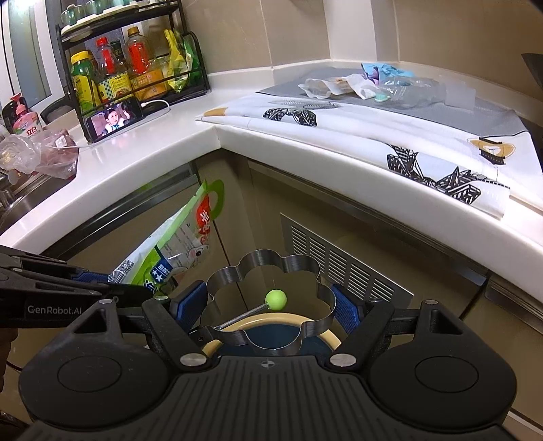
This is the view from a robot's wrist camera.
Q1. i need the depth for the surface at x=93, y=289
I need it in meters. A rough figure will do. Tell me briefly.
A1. Looking through the camera, the surface at x=93, y=289 is about 0.14 meters away.

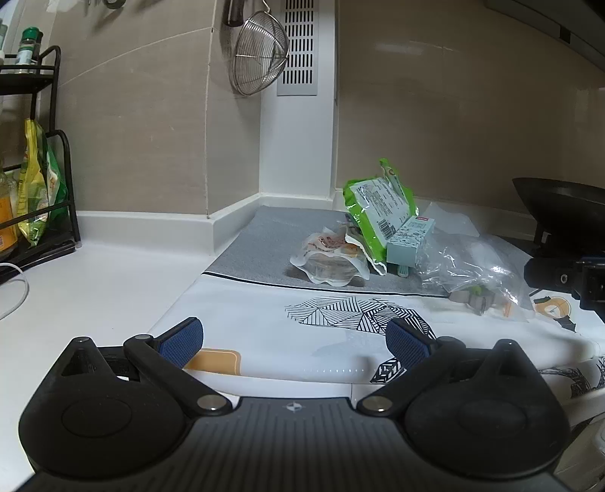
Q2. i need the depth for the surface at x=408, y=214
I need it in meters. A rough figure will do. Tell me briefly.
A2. Looking through the camera, the surface at x=408, y=214 is about 0.41 meters away.

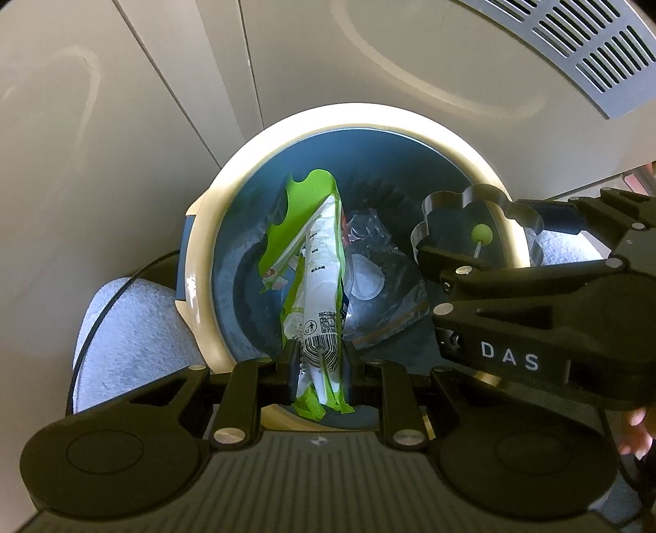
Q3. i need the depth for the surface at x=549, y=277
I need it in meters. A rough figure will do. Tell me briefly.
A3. Looking through the camera, the surface at x=549, y=277 is about 0.08 meters away.

